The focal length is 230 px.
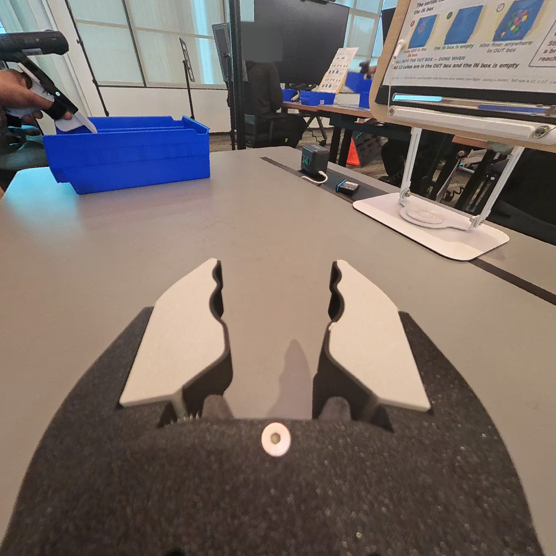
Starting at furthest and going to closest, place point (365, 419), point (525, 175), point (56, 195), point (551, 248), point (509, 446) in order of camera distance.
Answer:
point (525, 175) > point (56, 195) > point (551, 248) > point (509, 446) > point (365, 419)

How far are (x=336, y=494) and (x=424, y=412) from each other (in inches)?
1.25

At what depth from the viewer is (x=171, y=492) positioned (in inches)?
1.64

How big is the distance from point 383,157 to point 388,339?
276.0 centimetres

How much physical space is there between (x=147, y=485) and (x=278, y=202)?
46.7cm

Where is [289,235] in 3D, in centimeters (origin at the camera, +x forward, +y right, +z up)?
(36.9, 1.8, 6.7)

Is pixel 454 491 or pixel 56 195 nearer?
pixel 454 491

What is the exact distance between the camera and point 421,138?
1.494m

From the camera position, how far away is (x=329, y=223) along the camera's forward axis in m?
0.405

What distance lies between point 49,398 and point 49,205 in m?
0.401

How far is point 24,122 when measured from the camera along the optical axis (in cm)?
48.2

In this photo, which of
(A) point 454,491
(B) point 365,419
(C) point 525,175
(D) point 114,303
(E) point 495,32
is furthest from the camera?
(C) point 525,175

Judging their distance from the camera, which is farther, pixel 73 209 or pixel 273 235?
pixel 73 209

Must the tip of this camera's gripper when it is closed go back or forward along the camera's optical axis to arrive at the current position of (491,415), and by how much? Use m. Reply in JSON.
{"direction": "forward", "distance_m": 0.033}

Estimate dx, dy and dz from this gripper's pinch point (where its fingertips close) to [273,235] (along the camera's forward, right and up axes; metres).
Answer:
(0.225, -0.006, 0.058)

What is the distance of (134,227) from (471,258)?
0.505m

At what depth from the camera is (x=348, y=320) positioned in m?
0.085

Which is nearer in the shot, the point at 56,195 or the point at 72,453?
the point at 72,453

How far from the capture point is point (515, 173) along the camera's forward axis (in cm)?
83.3

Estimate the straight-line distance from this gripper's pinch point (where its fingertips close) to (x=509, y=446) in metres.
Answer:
0.205

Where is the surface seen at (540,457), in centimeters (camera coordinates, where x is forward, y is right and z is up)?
(15.7, 17.7, -12.1)

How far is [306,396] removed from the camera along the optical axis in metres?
0.182

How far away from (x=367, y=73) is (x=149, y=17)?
3.655 meters

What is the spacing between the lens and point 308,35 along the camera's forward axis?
3.585 m

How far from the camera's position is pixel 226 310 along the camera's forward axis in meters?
0.244

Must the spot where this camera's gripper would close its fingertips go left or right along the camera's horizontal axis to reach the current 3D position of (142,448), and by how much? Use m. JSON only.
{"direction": "left", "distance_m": 0.027}

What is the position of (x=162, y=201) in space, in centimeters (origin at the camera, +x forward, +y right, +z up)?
(44.8, -22.1, 14.8)
